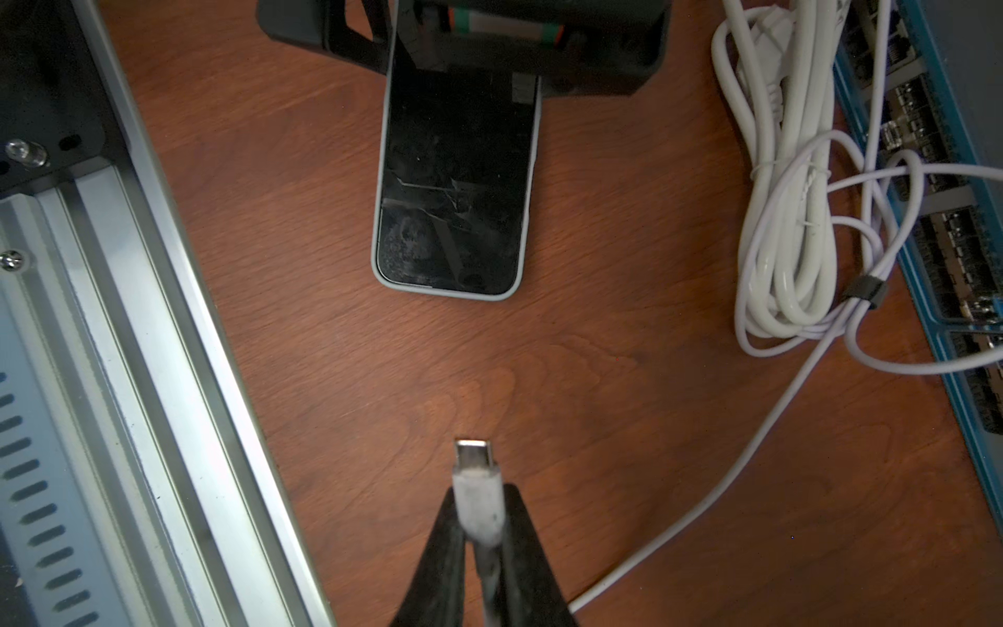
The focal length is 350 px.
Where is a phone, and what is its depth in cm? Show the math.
Position in the image: (461, 118)
Endpoints: (380, 158), (531, 175)
Span in the image = sqrt((531 - 380)^2 + (175 - 158)^2) = 152 px
Actual span ≈ 7.4 cm
Depth = focal length * actual span / span in the image = 350 * 7.4 / 152 = 17.0 cm
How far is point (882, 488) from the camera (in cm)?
21.3
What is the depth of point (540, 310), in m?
0.20
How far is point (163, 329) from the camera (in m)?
0.18
